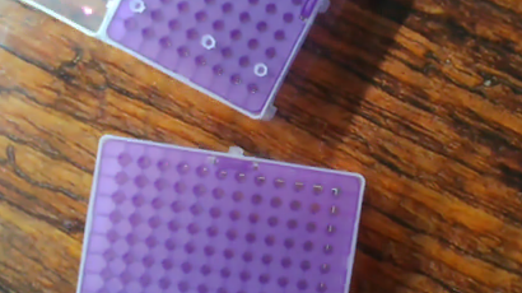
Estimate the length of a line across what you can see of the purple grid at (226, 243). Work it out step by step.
True span ≈ 12.3 cm
Opposite edges: (89, 223), (348, 262)
Span in the image = √((348 - 89)² + (262 - 223)²) = 262 px
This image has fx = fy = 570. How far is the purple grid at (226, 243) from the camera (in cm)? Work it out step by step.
Depth = focal length × true span / span in the image = 570 × 12.3 / 262 = 26.8 cm
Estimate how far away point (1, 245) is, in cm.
31.0
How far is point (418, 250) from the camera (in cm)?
30.6
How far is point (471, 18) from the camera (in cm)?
30.5
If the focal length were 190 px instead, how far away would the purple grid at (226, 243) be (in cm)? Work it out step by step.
Depth = focal length × true span / span in the image = 190 × 12.3 / 262 = 8.9 cm
